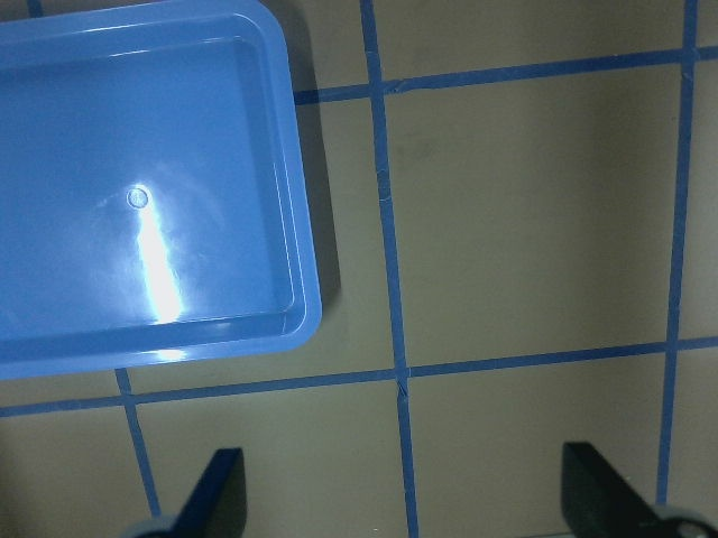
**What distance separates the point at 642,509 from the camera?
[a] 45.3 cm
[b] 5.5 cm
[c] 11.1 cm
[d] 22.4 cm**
c

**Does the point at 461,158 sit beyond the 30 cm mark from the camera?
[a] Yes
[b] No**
a

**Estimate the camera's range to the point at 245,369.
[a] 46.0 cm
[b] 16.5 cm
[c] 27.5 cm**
a

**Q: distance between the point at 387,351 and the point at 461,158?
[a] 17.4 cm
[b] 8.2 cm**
a

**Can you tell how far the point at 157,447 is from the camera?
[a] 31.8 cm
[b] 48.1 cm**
b

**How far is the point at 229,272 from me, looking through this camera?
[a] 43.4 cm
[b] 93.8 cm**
a

